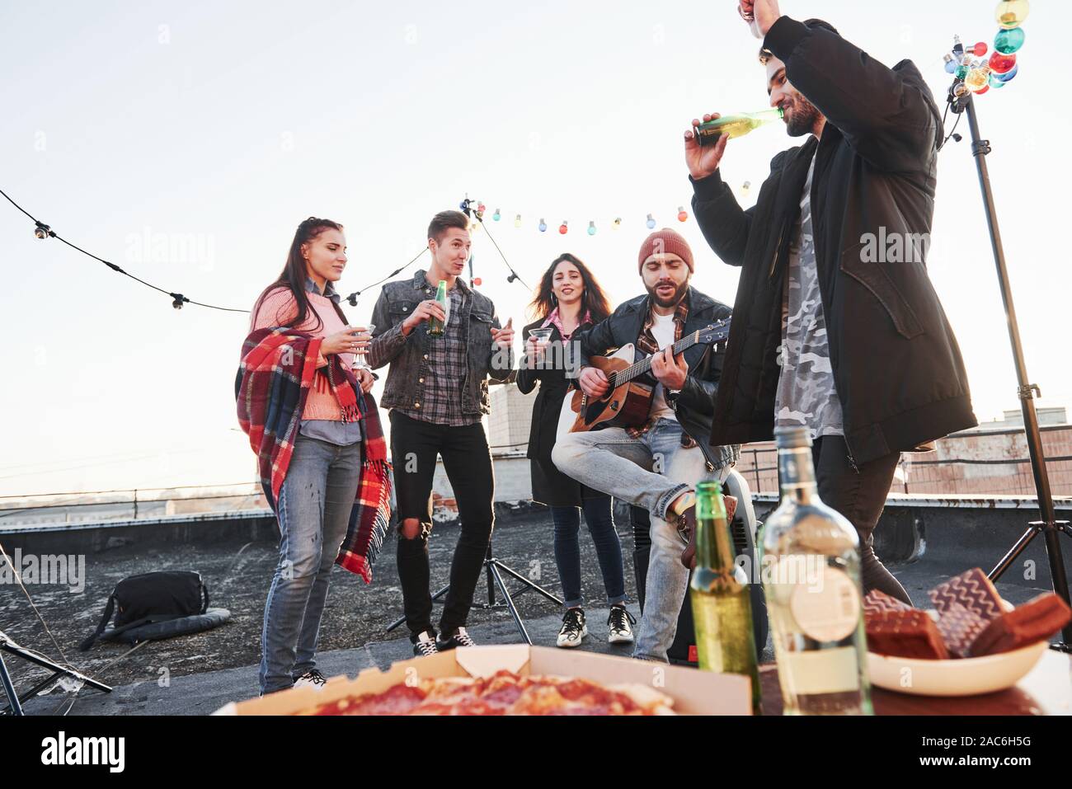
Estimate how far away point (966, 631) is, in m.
0.92
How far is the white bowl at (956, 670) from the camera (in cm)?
81.3
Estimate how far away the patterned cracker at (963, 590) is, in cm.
96.9
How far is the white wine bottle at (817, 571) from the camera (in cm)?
78.7
